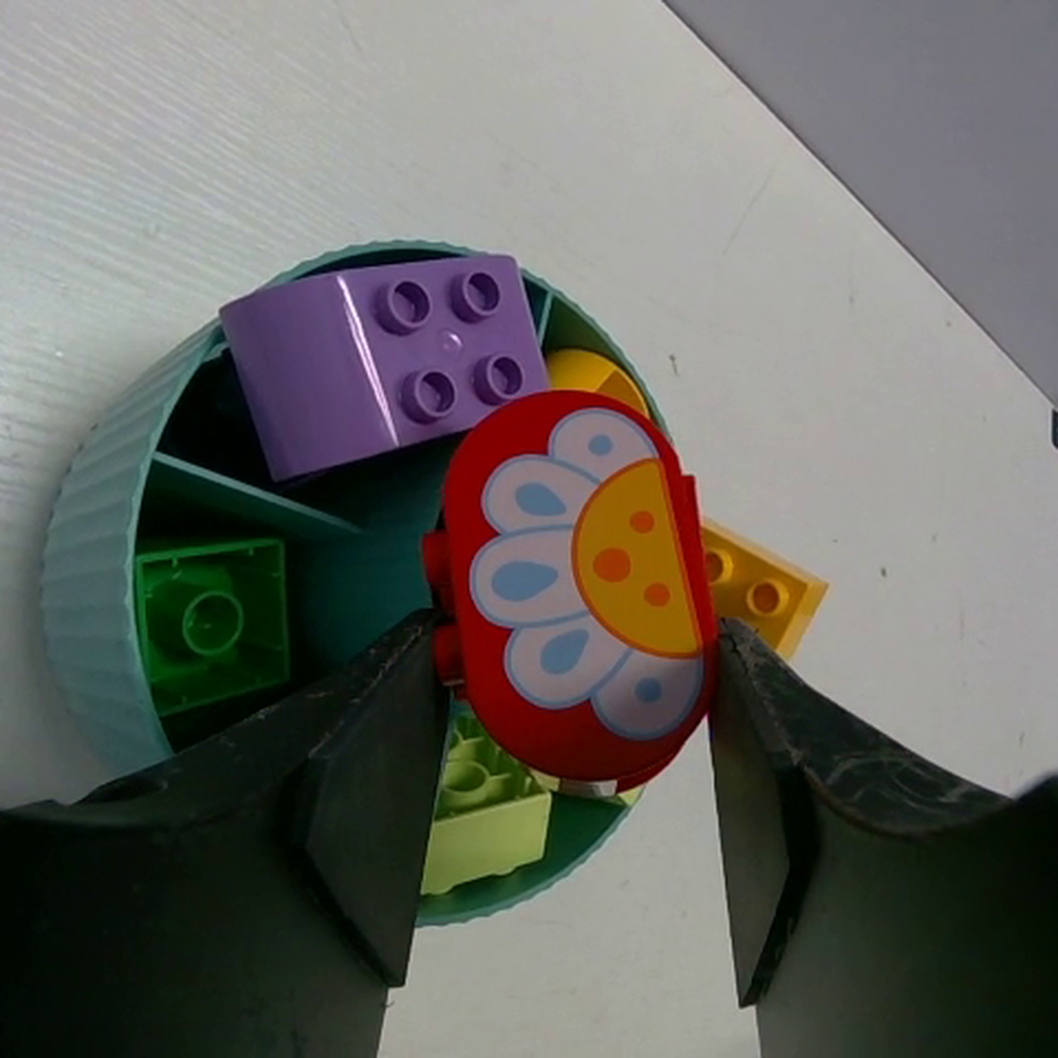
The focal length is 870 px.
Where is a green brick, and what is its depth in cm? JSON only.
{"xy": [212, 605], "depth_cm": 17.4}
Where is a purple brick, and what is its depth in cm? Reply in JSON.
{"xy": [364, 362], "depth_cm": 14.8}
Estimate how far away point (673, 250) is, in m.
0.397
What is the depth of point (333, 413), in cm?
14.7
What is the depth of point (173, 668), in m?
0.169
